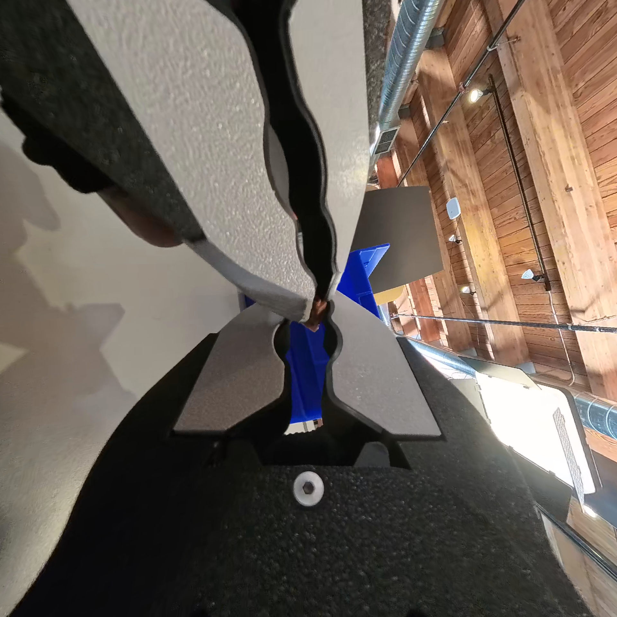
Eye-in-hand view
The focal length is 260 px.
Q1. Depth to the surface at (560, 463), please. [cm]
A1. It's roughly 55.1 centimetres from the lens.

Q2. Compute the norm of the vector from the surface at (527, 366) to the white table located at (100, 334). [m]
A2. I'd say 4.415 metres.

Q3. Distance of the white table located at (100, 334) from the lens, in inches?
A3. Roughly 4.8 inches.

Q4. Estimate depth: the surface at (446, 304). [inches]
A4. The camera is 182.9 inches from the surface at (446, 304).

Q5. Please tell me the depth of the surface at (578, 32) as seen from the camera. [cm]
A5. About 200.8 centimetres from the camera.

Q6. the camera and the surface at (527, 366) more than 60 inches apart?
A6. Yes.

